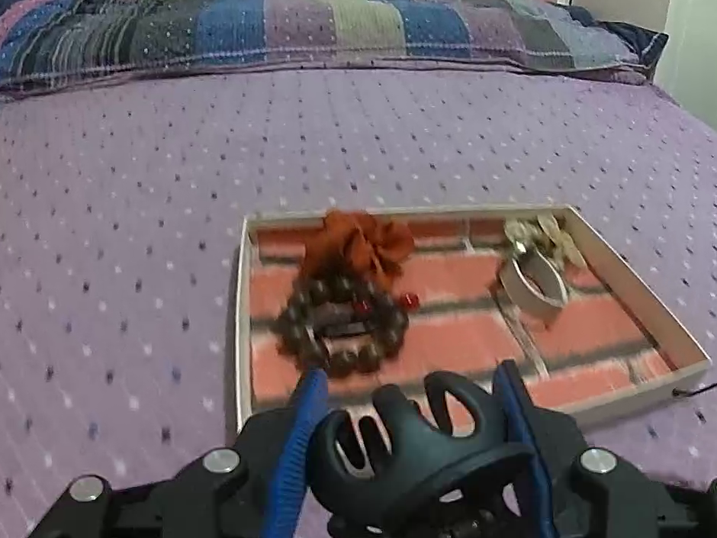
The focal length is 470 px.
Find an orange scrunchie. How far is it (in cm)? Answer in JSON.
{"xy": [361, 246], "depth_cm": 36.4}
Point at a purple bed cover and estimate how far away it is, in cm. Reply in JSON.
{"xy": [22, 325], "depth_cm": 29.1}
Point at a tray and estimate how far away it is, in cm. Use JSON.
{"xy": [615, 352], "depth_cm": 34.5}
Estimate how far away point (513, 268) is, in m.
0.370
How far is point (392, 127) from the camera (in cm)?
69.2
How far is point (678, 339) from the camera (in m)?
0.330
